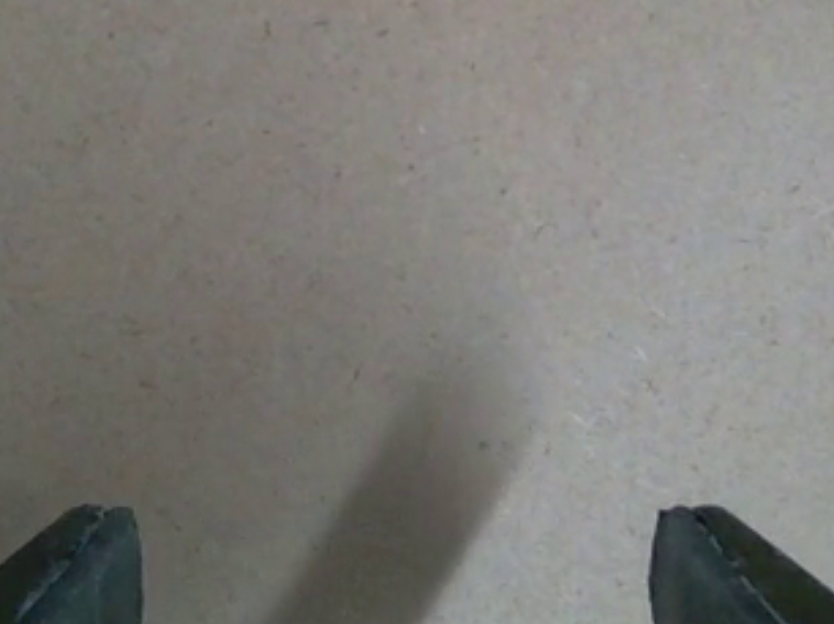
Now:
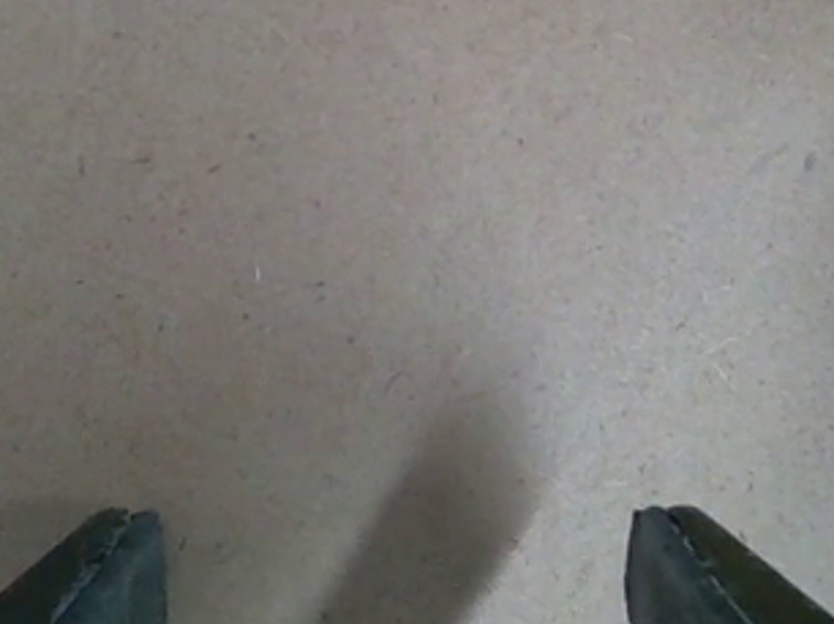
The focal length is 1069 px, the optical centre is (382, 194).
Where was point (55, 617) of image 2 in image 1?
on the gripper
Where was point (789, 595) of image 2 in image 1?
on the gripper
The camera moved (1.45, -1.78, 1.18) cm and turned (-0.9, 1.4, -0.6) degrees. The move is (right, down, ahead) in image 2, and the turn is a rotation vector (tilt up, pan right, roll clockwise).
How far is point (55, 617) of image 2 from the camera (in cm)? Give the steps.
In image 1: it moves with the camera, so can't triangulate
Depth by eye: about 7.4 cm
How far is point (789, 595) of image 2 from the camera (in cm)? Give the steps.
In image 1: it moves with the camera, so can't triangulate
Depth by eye: about 7.4 cm
